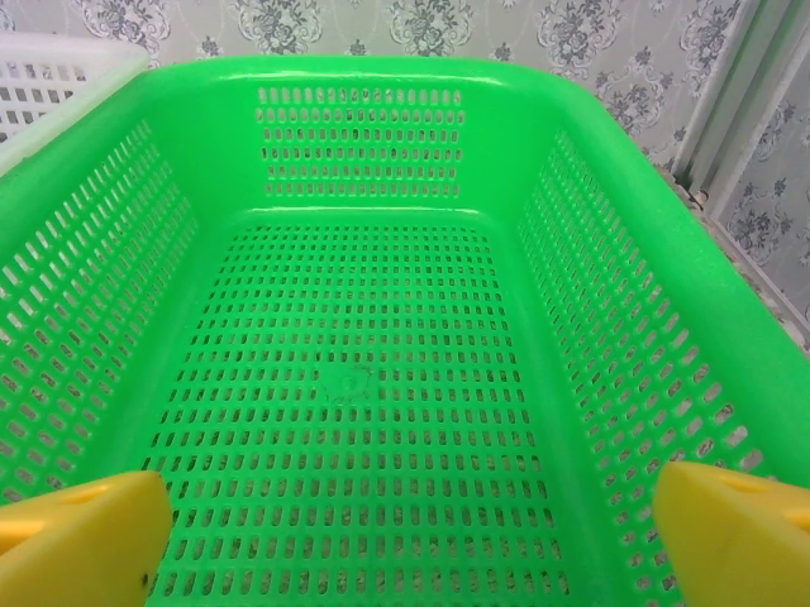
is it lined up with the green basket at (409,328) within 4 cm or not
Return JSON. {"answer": false}
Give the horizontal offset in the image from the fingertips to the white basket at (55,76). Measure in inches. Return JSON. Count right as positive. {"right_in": -8.6}
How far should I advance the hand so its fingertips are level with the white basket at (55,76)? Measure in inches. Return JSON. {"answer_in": 10.6}
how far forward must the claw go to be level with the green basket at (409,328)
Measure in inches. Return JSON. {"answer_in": 6.5}
